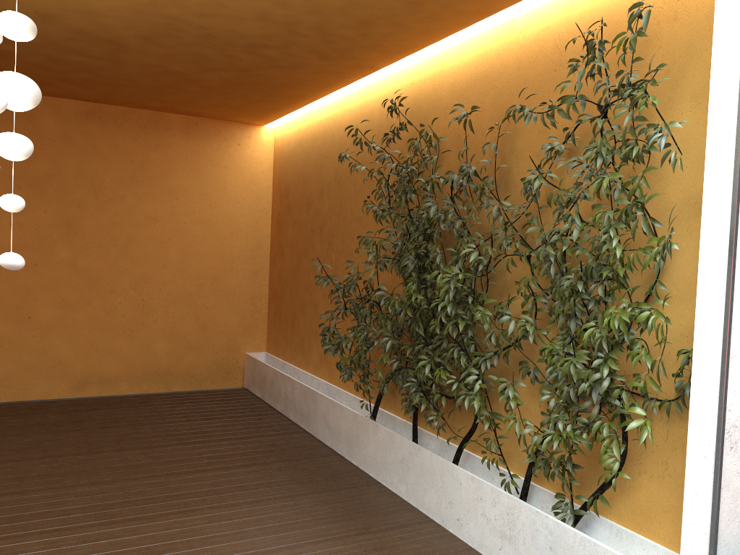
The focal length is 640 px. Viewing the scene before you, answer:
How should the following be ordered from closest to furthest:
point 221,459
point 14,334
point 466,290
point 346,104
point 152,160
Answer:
1. point 466,290
2. point 221,459
3. point 346,104
4. point 14,334
5. point 152,160

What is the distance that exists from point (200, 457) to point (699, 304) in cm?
372

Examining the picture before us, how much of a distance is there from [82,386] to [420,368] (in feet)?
14.3

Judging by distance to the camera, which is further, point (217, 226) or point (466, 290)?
point (217, 226)

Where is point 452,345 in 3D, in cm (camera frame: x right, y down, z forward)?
(46, 37, 353)

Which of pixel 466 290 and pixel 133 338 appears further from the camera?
pixel 133 338

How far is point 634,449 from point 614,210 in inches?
42.8

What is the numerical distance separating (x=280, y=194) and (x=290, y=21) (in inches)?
132

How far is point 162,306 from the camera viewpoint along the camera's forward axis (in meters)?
6.90

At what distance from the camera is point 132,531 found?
11.6 feet

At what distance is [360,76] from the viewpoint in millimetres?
5092

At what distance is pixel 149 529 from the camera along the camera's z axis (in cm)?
358

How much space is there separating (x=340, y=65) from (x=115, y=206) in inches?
123

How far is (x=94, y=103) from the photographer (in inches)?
255

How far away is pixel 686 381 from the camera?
2680 mm

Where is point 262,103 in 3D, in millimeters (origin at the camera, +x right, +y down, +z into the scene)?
(-1036, -1678, 6189)

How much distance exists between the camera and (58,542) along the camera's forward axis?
3380mm

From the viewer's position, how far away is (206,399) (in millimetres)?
6670

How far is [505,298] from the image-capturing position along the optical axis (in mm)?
3717

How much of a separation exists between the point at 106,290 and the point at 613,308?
5.55 metres

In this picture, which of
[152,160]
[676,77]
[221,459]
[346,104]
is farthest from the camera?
[152,160]

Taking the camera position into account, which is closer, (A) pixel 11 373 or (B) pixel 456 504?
(B) pixel 456 504

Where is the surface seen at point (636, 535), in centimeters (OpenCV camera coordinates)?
(119, 115, 286)
